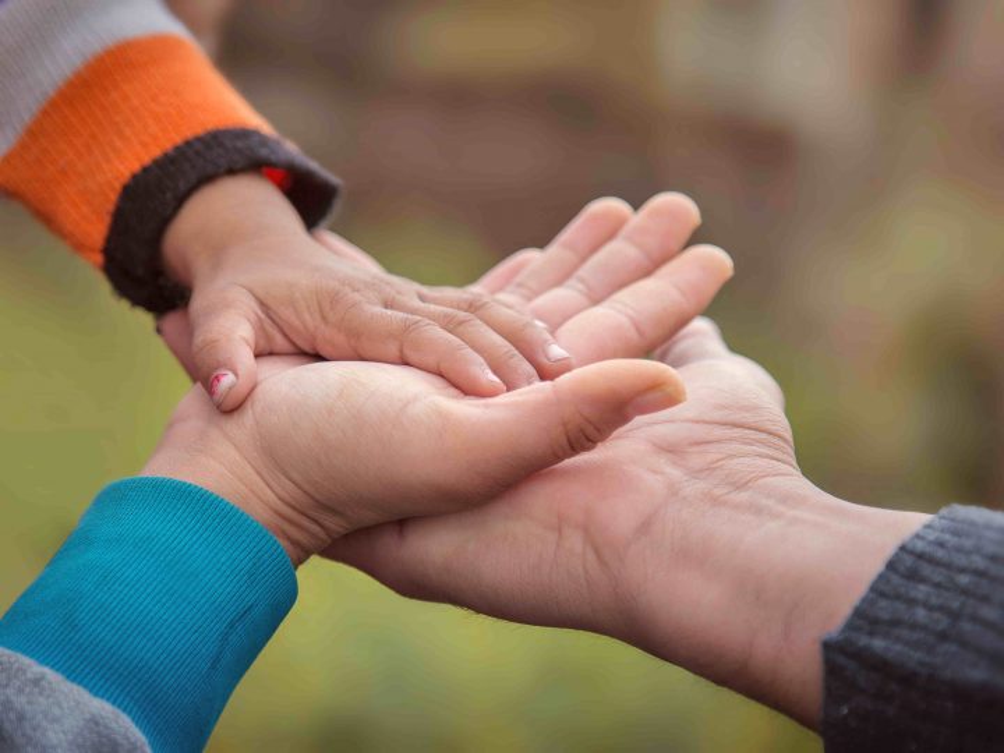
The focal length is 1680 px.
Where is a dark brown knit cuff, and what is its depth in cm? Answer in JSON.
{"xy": [179, 184], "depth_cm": 45.8}
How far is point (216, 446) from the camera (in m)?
0.390
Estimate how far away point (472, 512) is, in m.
0.378
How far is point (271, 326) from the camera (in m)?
0.416
